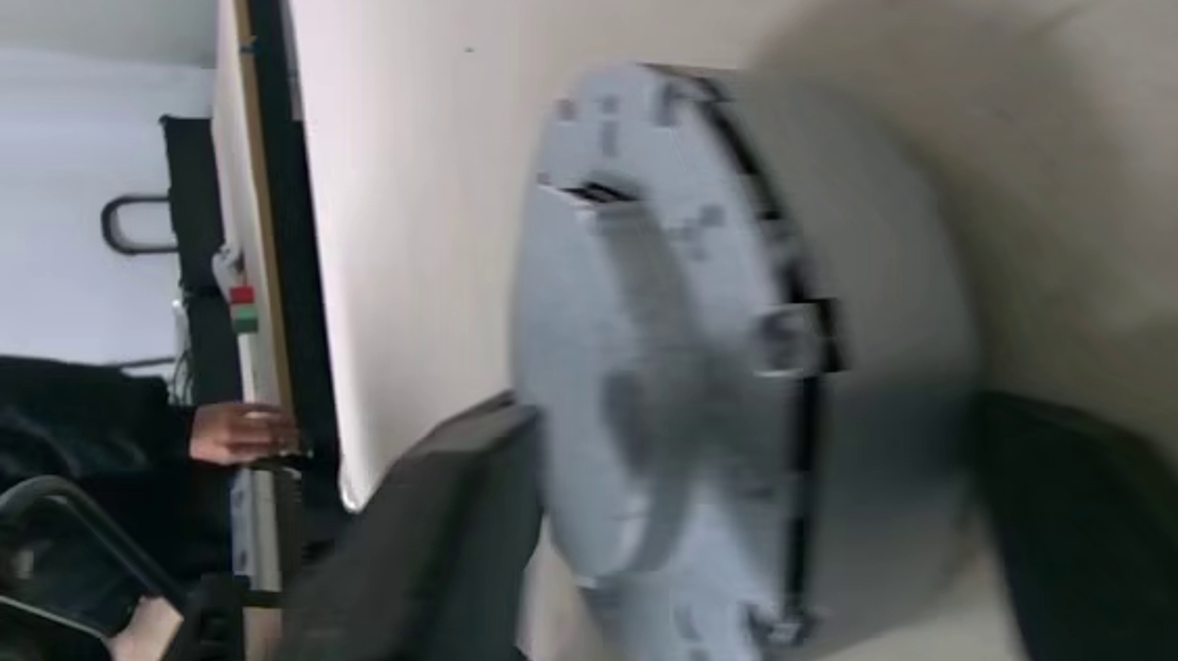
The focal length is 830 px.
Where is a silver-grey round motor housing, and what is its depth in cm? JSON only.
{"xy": [745, 337], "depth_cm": 8.6}
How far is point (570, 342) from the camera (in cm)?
10.8
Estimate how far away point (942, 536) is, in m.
0.097
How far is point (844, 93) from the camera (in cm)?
10.9
